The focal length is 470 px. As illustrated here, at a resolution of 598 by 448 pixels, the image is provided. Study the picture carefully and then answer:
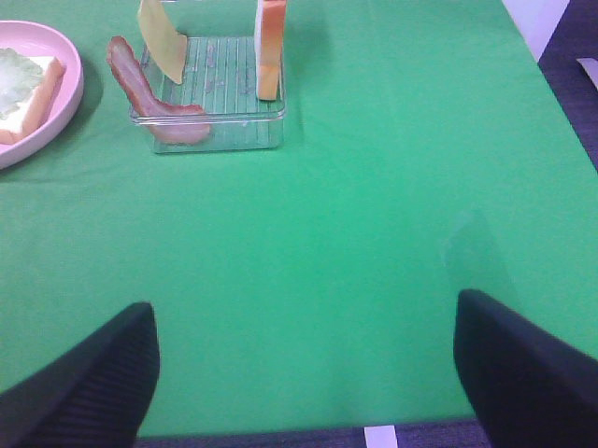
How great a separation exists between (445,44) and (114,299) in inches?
16.99

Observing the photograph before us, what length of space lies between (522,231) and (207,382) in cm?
27.5

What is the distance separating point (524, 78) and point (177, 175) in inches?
14.57

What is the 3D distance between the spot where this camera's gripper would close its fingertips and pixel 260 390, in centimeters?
22.1

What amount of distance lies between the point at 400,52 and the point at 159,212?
315 millimetres

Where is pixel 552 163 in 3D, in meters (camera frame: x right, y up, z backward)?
(0.232, 0.039, -0.430)

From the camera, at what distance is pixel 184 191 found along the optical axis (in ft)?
1.355

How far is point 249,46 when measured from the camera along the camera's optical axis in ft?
1.723

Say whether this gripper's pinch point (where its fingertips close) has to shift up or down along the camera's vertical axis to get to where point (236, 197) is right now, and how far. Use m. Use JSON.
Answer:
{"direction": "up", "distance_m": 0.040}

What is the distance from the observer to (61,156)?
435 mm

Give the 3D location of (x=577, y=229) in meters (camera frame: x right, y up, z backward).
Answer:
(0.231, -0.019, -0.391)

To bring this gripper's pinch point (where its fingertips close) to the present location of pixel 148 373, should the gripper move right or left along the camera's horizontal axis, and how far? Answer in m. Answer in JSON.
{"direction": "left", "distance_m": 0.036}

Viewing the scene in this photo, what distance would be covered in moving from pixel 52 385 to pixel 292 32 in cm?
51.9

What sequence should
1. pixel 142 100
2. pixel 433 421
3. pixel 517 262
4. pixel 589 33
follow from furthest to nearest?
pixel 589 33, pixel 142 100, pixel 517 262, pixel 433 421

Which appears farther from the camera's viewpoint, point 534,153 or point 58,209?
point 534,153

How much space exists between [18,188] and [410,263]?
344mm

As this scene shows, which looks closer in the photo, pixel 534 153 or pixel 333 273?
pixel 333 273

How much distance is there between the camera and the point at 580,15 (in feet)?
6.074

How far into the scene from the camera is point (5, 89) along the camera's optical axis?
446 mm

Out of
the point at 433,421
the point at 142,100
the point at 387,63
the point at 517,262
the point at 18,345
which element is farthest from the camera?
the point at 387,63

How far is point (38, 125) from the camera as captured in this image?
44.4 cm

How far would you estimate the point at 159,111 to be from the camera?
409 millimetres

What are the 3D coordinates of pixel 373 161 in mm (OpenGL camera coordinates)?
(69, 42, -432)

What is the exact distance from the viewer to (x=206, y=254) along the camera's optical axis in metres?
0.377

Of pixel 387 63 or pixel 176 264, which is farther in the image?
pixel 387 63

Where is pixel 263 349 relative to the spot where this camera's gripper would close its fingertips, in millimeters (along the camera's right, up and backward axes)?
(-26, -71, -214)

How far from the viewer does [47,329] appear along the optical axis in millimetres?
343
